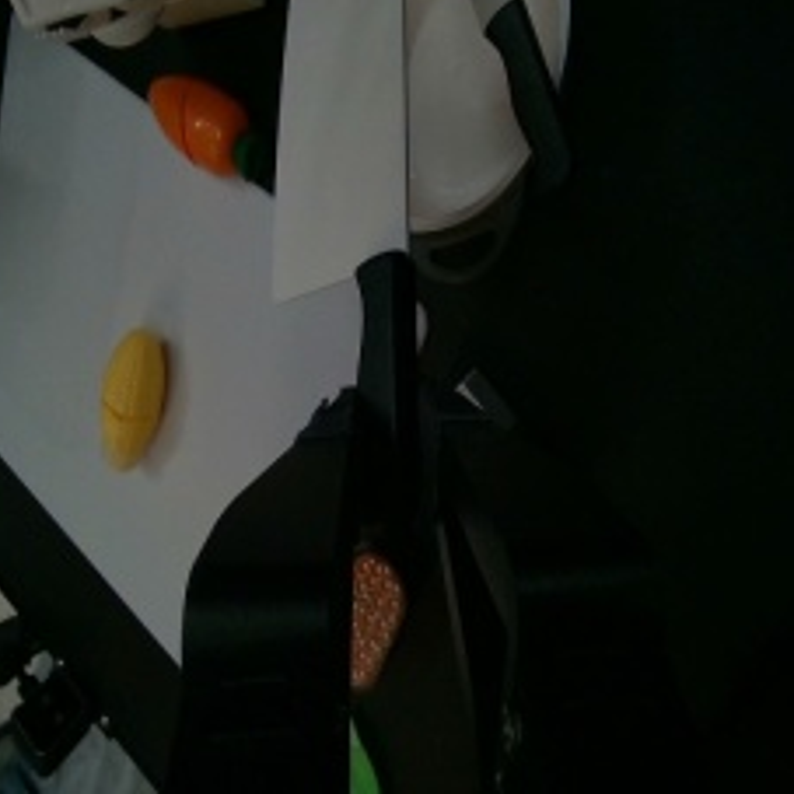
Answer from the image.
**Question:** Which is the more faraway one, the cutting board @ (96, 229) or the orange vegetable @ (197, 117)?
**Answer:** the cutting board

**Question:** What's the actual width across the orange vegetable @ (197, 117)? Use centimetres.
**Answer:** around 3.8 cm

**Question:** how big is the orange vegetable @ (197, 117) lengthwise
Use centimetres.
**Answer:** around 5.9 cm

